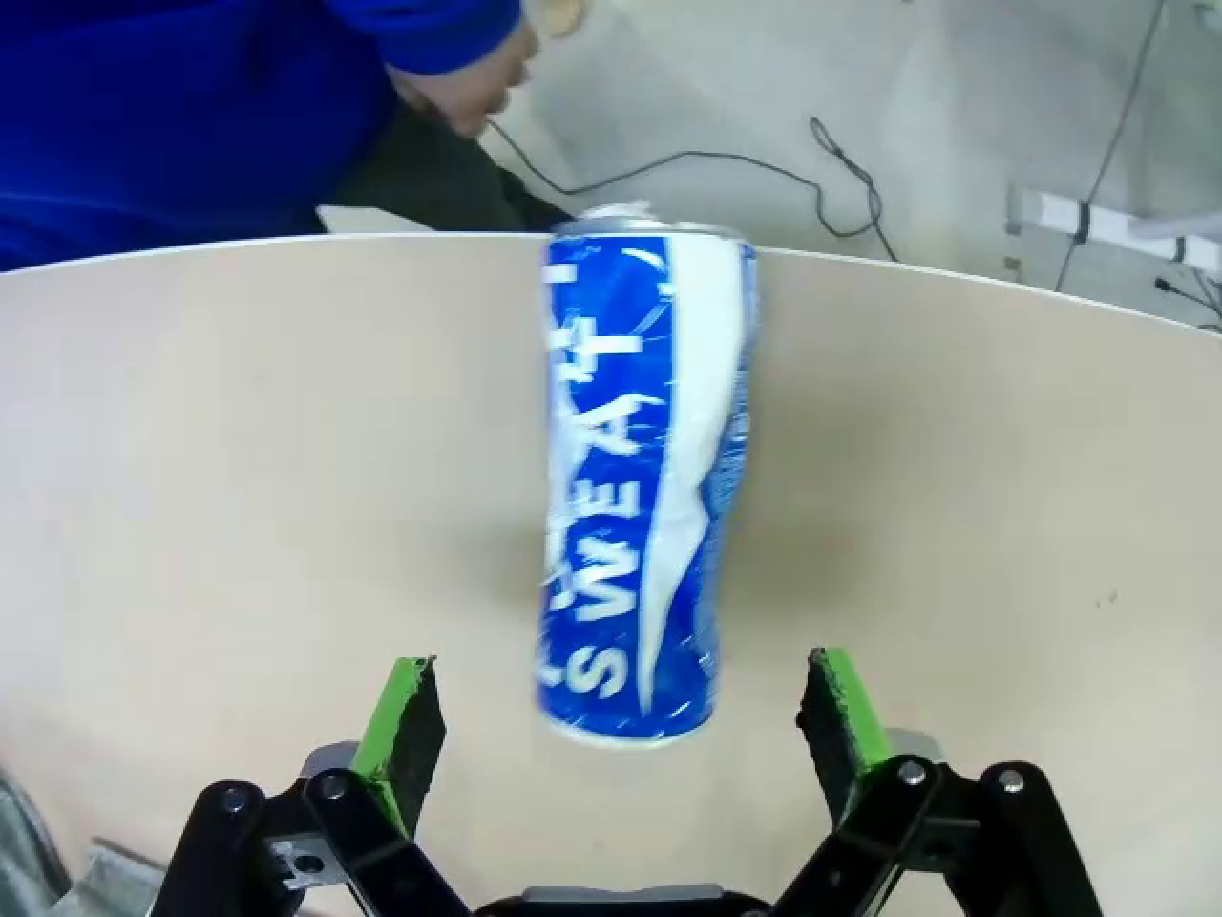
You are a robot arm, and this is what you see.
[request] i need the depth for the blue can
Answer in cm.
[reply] 14.5 centimeters
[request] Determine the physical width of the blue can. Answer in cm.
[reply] 4.5 centimeters
